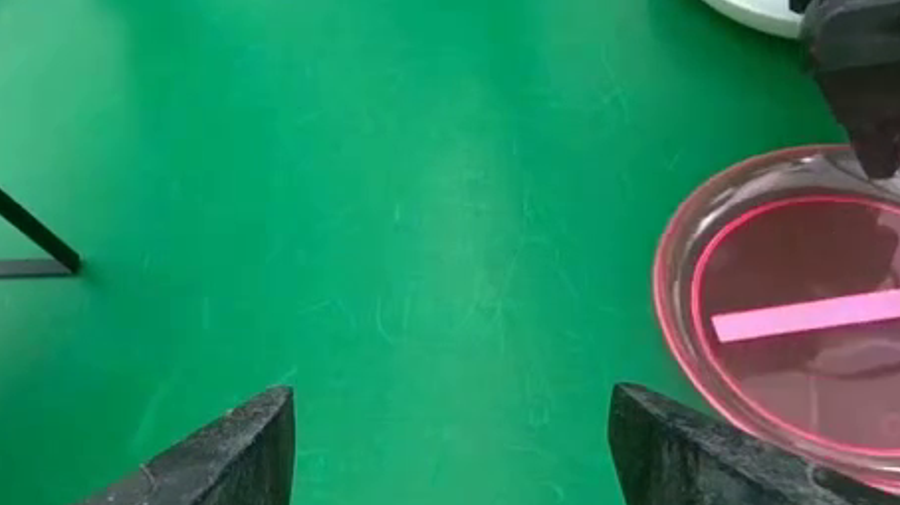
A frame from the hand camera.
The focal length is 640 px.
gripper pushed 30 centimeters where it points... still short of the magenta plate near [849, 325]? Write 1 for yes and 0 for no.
0
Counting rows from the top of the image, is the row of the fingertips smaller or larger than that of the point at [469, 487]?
Smaller
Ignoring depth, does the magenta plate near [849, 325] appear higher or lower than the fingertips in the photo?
Higher
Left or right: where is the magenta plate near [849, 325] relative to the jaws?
Right
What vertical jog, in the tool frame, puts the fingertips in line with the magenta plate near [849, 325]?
Down 3.9 centimeters
